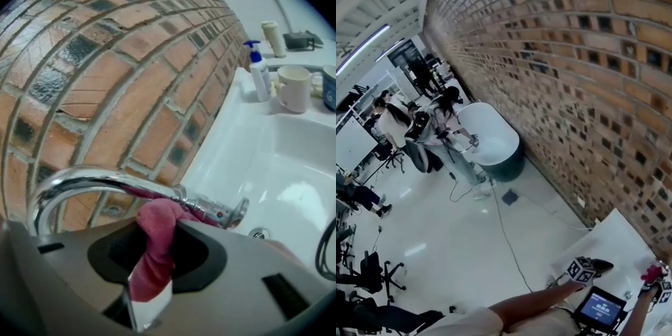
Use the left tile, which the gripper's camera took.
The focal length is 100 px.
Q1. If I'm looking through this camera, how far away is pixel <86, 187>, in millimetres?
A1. 78

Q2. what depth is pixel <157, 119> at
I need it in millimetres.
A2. 156

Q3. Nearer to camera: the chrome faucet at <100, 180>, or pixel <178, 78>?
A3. chrome faucet at <100, 180>

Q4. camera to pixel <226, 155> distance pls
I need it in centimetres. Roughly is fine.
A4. 23

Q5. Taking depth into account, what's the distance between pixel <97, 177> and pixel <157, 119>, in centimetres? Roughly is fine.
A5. 13

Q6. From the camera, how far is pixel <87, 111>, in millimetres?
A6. 97

